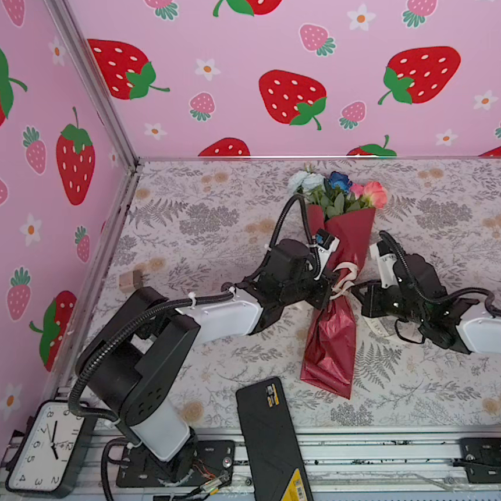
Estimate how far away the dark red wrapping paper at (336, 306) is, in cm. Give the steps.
Physical span ≈ 39.7 cm
Opposite edges: (330, 394), (341, 218)
Span in the image = √((341 − 330)² + (394 − 218)²) = 176 px
Focal length ≈ 420 px
Depth = focal length × physical span ÷ span in the image = 420 × 39.7 ÷ 176 = 94.7 cm
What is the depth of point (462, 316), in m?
0.651
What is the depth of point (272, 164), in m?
1.235
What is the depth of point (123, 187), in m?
1.244
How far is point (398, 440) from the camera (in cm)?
78.9
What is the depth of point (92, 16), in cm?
95.6
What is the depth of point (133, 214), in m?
1.118
